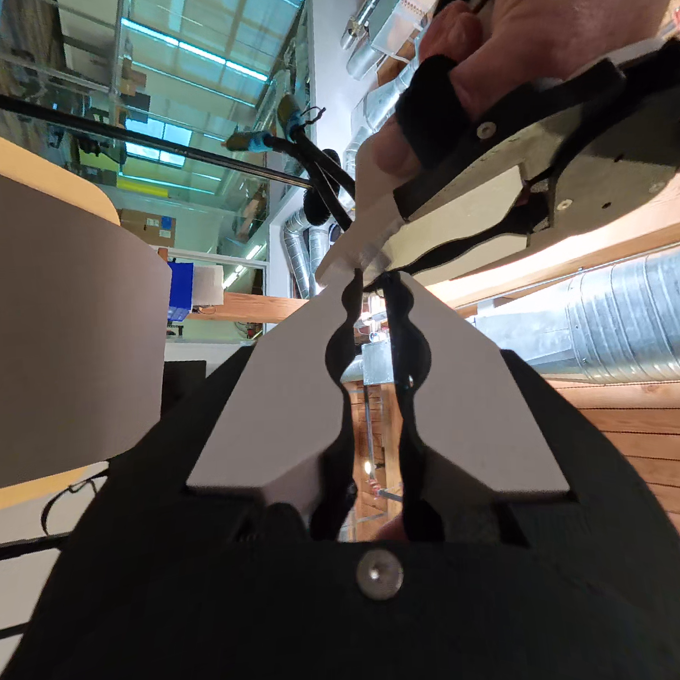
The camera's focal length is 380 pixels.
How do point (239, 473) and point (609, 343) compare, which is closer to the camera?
Weighing point (239, 473) against point (609, 343) for camera distance, the nearer is point (239, 473).
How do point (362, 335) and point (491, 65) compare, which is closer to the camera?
Weighing point (362, 335) against point (491, 65) for camera distance, the nearer is point (491, 65).
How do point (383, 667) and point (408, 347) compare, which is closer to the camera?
Weighing point (383, 667) against point (408, 347) for camera distance, the nearer is point (383, 667).
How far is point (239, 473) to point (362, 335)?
Going straight from point (239, 473) to point (362, 335) covers 3.468 m.
